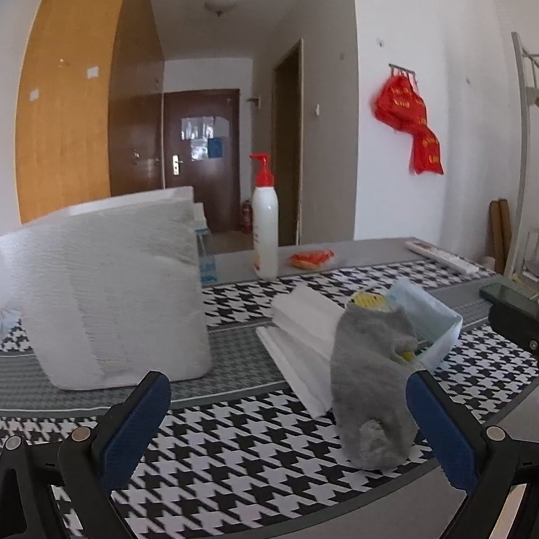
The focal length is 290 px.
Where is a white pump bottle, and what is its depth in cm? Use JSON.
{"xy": [265, 232], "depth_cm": 42.9}
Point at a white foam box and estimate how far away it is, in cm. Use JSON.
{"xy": [110, 292], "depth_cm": 19.0}
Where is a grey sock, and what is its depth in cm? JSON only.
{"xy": [371, 375], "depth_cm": 19.6}
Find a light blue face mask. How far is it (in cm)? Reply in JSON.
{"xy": [429, 324], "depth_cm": 28.2}
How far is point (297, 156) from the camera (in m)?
2.175
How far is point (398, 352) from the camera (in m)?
0.232
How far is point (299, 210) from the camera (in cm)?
225.6
